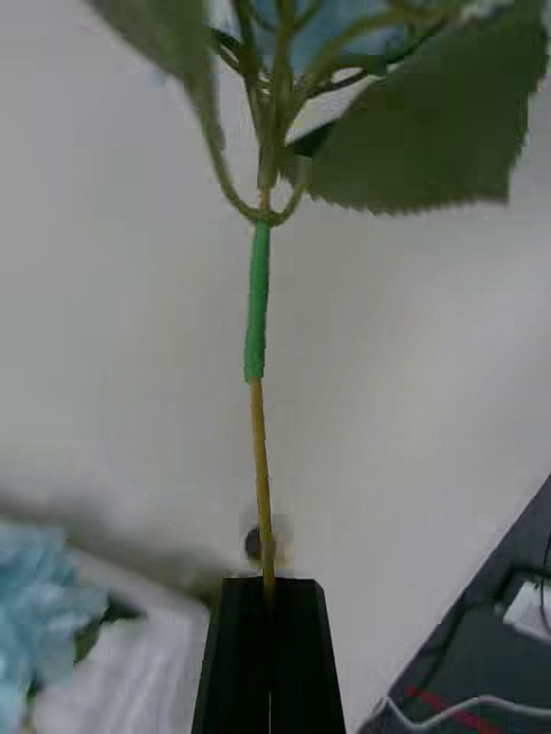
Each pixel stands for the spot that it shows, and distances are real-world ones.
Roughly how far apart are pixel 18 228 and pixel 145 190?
107mm

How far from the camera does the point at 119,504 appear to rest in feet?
1.302

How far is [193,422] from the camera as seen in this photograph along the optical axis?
0.375 m

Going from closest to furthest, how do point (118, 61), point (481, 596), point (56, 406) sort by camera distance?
1. point (118, 61)
2. point (56, 406)
3. point (481, 596)

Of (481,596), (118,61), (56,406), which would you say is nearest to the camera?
(118,61)

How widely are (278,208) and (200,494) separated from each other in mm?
245

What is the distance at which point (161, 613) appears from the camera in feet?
1.221

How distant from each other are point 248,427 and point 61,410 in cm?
16.0

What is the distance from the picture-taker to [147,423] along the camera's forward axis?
378 millimetres

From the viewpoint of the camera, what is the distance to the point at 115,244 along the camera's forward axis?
34.6 centimetres

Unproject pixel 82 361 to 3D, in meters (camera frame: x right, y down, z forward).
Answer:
(-0.157, -0.005, 0.370)

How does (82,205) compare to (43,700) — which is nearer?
(82,205)

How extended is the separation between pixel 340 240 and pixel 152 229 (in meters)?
0.142

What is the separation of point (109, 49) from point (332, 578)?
0.456 meters

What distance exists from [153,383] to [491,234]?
0.283 m

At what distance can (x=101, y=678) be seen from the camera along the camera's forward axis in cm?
43.1

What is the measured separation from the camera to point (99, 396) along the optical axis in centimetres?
37.5

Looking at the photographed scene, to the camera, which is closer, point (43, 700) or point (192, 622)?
point (192, 622)

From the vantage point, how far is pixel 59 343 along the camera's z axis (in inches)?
14.47

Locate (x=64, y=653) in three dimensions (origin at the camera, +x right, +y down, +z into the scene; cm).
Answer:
(-14.4, 19.8, 30.7)

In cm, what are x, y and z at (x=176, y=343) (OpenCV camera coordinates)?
(-7.7, -1.9, 36.0)

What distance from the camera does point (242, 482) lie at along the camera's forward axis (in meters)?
0.384

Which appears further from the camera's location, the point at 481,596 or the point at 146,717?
the point at 481,596
